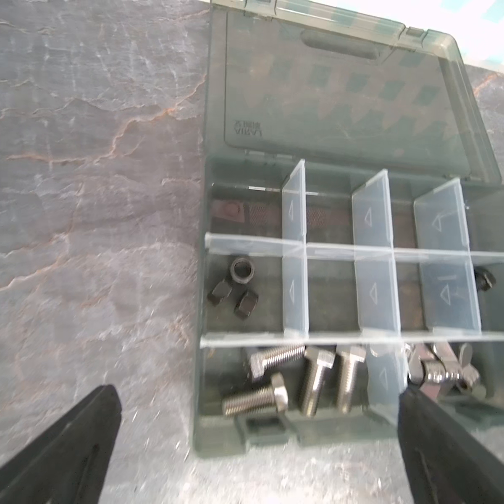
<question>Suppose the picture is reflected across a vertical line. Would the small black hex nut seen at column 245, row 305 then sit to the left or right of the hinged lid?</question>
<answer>right</answer>
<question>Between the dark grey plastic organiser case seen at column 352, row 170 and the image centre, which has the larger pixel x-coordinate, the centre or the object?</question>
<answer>the object</answer>
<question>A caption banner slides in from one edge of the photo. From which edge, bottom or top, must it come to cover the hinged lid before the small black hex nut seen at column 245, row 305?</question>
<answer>top</answer>
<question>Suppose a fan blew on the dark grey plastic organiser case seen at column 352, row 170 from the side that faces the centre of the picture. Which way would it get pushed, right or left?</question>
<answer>right</answer>
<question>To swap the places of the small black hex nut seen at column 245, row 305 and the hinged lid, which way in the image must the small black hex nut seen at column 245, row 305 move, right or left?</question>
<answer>right</answer>
